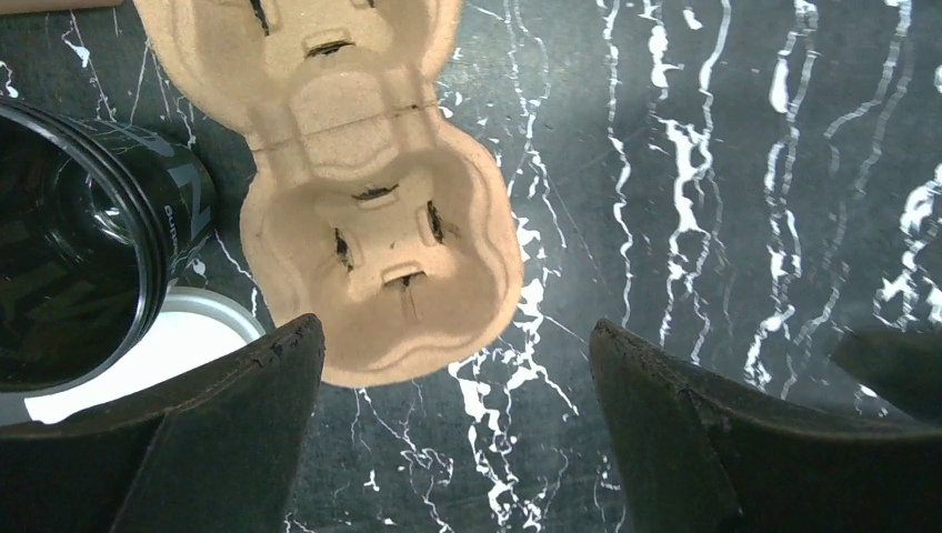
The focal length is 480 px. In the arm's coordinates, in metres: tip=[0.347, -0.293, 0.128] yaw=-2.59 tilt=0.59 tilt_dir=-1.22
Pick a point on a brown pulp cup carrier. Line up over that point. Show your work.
Brown pulp cup carrier: pixel (381, 244)
Spot straight below the gripper: (431, 252)
Offset right in the picture ≈ -0.024 m
Offset up in the picture ≈ 0.004 m
Picture right, in the arm's axes = (cos(yaw), sin(yaw)) = (cos(-2.59), sin(-2.59)) = (-0.852, -0.524)
Picture up, in the arm's axes = (-sin(yaw), cos(yaw)) = (0.524, -0.852)
Move = offset right * picture right + offset up * picture up = -0.024 * (-0.852, -0.524) + 0.004 * (0.524, -0.852) = (0.023, 0.009) m
New position = tip + move = (0.347, -0.293) + (0.023, 0.009) = (0.370, -0.284) m
Distance to move = sqrt(0.023^2 + 0.009^2) = 0.025 m
Lined up already (within 0.02 m)? 0.025 >= 0.02, so no
